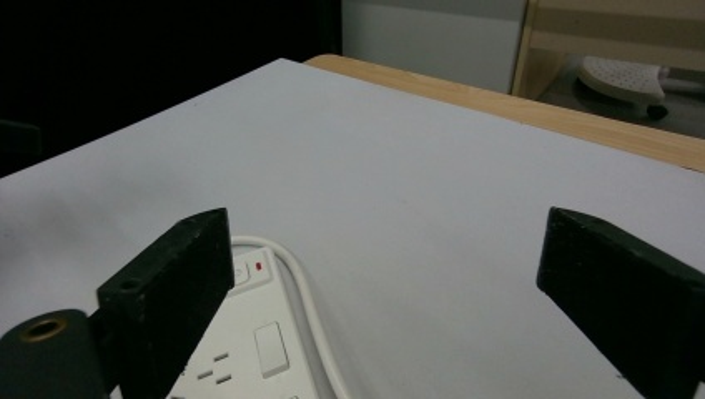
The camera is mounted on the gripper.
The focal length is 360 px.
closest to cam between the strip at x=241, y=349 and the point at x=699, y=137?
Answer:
the strip at x=241, y=349
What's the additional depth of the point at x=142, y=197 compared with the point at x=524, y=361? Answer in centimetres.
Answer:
about 15 centimeters
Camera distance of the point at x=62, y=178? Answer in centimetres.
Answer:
about 38 centimeters
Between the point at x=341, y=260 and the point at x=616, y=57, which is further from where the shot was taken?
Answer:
the point at x=616, y=57
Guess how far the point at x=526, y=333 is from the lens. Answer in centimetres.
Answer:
about 21 centimeters
